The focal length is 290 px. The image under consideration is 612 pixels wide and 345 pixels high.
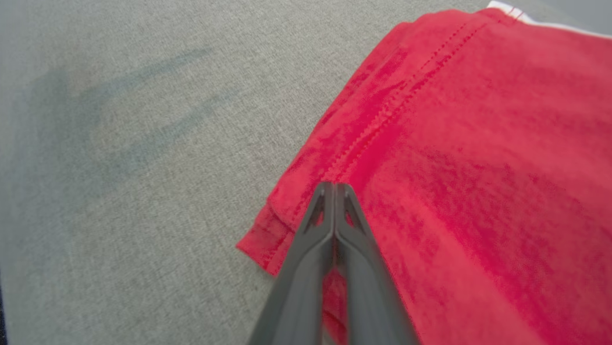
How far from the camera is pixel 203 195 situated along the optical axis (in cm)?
14.0

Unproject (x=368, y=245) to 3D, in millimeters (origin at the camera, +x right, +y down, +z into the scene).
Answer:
(16, 19, 74)

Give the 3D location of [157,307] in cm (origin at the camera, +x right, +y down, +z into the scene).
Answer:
(-5.9, 5.4, 11.8)

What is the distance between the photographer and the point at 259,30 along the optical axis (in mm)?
203

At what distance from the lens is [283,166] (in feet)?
0.471

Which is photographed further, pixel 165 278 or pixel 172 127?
pixel 172 127

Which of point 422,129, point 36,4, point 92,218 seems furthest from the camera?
point 36,4

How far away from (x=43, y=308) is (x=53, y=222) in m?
0.042

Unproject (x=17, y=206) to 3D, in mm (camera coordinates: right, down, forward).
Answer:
(-155, 18, 157)

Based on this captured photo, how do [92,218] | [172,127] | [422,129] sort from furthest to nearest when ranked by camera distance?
1. [172,127]
2. [92,218]
3. [422,129]

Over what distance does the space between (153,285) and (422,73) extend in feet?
0.468

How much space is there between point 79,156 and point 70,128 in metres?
0.026

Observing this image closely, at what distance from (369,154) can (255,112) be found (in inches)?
3.16

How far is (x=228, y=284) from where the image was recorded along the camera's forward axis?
119 millimetres

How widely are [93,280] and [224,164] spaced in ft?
0.245

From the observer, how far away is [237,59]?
0.616ft

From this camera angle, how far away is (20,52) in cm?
22.5

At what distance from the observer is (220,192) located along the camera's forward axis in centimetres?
14.0

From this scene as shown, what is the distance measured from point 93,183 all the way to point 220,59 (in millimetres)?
102

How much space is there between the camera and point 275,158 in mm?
147

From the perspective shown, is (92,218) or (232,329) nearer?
(232,329)

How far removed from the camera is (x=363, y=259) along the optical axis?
6.9 cm
